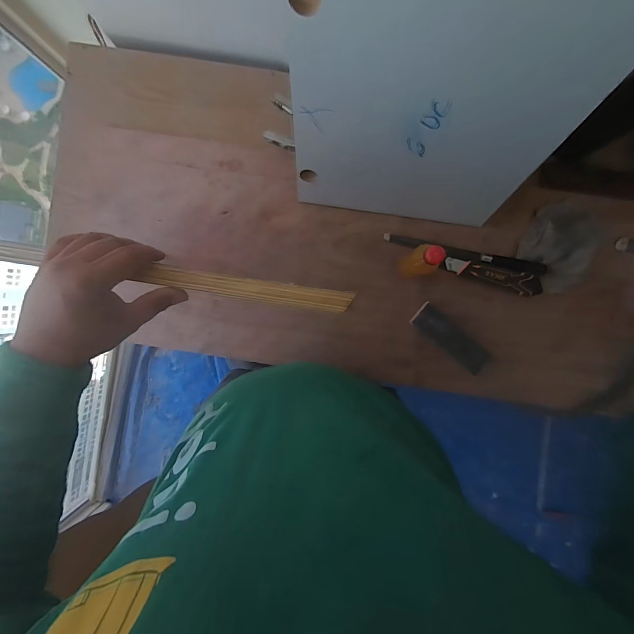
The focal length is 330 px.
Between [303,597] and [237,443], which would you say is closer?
[303,597]

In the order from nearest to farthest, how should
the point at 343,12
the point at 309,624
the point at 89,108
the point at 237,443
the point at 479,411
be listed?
1. the point at 309,624
2. the point at 237,443
3. the point at 343,12
4. the point at 89,108
5. the point at 479,411

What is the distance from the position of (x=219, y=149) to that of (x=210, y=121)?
2.35 inches

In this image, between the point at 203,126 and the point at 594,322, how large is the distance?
0.91 metres

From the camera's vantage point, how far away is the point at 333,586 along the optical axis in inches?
6.67

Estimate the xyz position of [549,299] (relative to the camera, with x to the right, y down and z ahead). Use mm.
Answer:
(498, -37, 710)

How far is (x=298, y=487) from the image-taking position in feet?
0.73

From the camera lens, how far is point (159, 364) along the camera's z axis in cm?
139.1

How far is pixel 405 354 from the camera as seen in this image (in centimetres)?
70.7

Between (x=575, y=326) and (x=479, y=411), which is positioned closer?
(x=575, y=326)

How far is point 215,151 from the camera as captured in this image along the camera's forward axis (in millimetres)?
720

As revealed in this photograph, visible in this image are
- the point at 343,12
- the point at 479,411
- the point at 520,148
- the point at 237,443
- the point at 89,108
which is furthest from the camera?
the point at 479,411

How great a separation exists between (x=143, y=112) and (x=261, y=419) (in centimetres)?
77.8

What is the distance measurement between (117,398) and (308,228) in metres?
1.18

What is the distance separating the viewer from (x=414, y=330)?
700mm

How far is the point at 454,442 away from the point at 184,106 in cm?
142.3

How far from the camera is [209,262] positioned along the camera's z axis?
73.0 centimetres

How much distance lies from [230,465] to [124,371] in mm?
1362

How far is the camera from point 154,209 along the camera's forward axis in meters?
0.72

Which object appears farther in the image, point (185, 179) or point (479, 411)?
point (479, 411)

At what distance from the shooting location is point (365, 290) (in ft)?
2.29

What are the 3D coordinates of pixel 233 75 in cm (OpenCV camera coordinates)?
(-16.9, -49.1, 67.4)

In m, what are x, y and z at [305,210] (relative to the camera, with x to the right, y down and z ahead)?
(-0.025, -0.229, 0.713)
